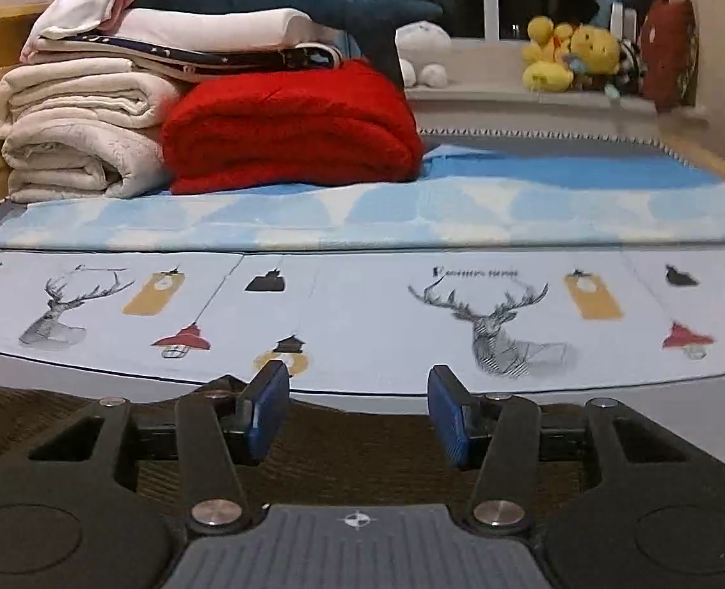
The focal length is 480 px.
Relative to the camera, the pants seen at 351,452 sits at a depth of 37.1 cm.
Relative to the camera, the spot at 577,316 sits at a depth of 57.3 cm.
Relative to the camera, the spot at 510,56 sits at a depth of 200.0 cm.
